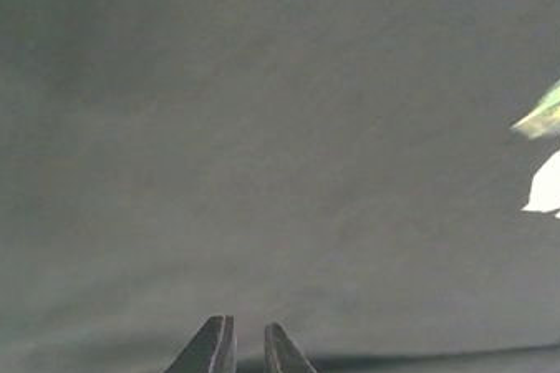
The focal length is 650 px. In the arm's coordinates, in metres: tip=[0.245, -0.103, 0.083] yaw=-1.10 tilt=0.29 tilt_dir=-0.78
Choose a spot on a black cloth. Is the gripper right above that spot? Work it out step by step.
Black cloth: at (73, 103)
Where the gripper would land: (185, 162)
Error right in the picture ≈ -0.029 m
Error up in the picture ≈ 0.025 m
Picture right, in the arm's axes = (cos(yaw), sin(yaw)) = (cos(-1.10), sin(-1.10)) = (0.454, -0.891)
Picture up, in the arm's axes = (-sin(yaw), cos(yaw)) = (0.891, 0.454)
Move = error right × picture right + error up × picture up = -0.029 × (0.454, -0.891) + 0.025 × (0.891, 0.454) = (0.009, 0.037) m
Goal = tip + move = (0.245, -0.103) + (0.009, 0.037) = (0.254, -0.066) m
Length of the move = √(0.009² + 0.037²) = 0.038 m
Lined up (within 0.02 m)? 0.038 ≥ 0.02, so no
